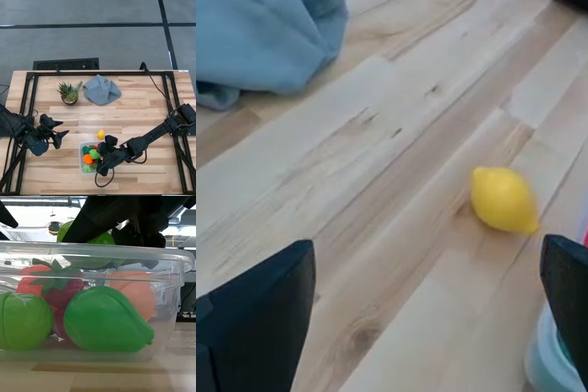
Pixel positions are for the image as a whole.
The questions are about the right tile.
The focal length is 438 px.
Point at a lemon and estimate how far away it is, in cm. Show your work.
Position in the image: (503, 198)
Edges: (470, 200), (537, 200)
Span in pixels = 537 - 470 = 67 px
Physical span ≈ 4.9 cm
Depth = focal length * physical span / span in pixels = 438 * 4.9 / 67 = 32.0 cm
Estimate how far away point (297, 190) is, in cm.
32.4
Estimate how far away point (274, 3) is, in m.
0.371
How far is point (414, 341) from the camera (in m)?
0.272
